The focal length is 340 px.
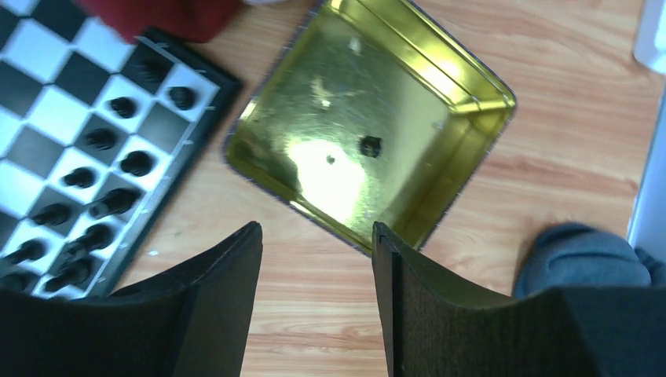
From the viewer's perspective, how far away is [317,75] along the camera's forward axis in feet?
0.93

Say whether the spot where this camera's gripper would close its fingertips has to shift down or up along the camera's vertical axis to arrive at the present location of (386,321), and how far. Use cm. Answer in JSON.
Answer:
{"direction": "down", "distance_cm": 2.5}

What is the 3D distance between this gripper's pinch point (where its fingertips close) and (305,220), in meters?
0.15

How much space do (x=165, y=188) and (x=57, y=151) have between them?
0.256 feet

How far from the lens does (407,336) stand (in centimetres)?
8.2

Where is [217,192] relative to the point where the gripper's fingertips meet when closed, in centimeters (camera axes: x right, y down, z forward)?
(-8.8, -1.5, 13.5)

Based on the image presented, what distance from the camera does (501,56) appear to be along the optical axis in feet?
1.02

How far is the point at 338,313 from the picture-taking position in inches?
12.52

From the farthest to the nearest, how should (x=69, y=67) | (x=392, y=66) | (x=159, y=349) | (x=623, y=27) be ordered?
(x=623, y=27) > (x=392, y=66) > (x=69, y=67) > (x=159, y=349)

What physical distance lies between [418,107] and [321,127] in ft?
0.29

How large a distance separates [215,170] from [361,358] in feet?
0.74

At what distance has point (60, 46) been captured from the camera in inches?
9.26

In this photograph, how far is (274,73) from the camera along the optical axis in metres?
0.23

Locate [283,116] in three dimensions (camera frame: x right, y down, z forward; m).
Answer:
(-0.038, -0.059, 0.283)

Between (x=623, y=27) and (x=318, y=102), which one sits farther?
(x=623, y=27)

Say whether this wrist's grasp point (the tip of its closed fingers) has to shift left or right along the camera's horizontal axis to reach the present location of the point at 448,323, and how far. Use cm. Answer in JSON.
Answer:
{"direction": "right", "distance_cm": 2.5}

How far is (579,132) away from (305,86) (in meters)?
0.28

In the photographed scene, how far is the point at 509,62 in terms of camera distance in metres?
0.31

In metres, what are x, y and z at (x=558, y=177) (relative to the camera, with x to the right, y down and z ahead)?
(0.233, -0.009, 0.340)

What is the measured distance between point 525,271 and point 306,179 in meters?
0.24

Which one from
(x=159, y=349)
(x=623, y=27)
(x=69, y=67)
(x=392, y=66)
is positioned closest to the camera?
(x=159, y=349)

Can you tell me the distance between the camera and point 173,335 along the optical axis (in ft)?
0.21

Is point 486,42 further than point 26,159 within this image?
Yes

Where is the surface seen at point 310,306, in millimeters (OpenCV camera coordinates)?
(-18, 111, 312)

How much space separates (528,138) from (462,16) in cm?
13.4

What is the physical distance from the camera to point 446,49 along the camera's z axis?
0.27 m
